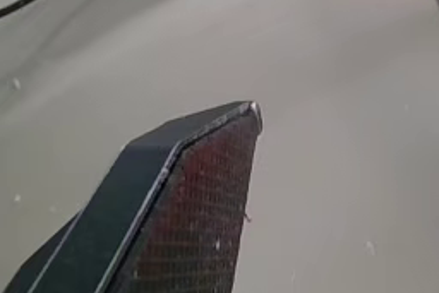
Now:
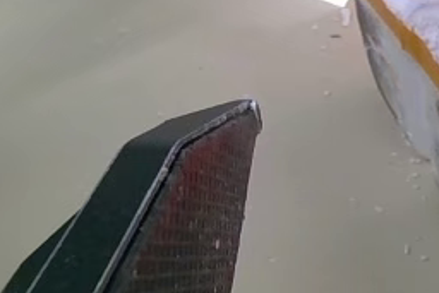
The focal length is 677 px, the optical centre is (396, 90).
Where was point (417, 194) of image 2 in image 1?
out of view
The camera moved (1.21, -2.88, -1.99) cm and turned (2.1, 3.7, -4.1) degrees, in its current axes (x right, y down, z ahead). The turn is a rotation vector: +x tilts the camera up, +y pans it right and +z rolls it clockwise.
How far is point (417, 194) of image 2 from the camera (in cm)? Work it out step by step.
Match in image 1: out of view, so can't triangulate
Depth: about 34.3 cm
